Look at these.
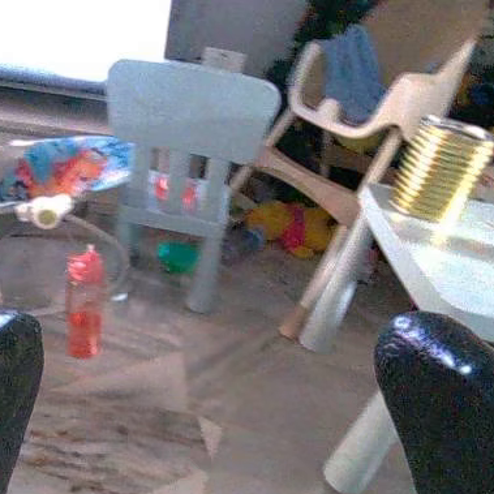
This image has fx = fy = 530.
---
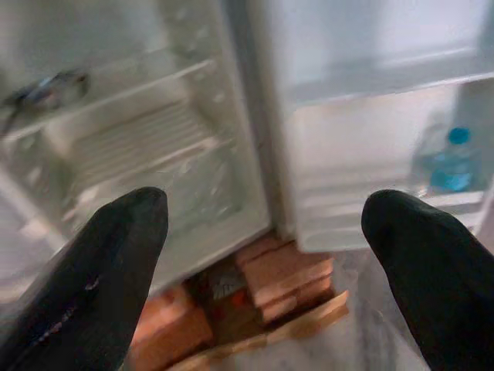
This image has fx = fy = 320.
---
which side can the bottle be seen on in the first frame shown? left
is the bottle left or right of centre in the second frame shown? right
